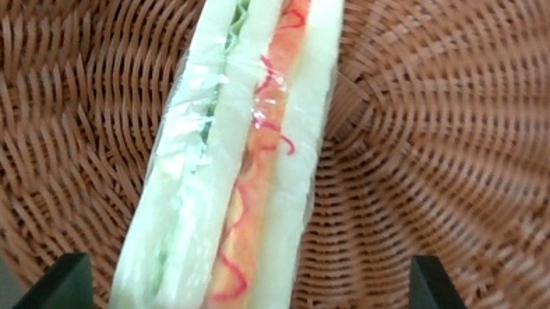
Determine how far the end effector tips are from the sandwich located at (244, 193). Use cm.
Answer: 2.3 centimeters
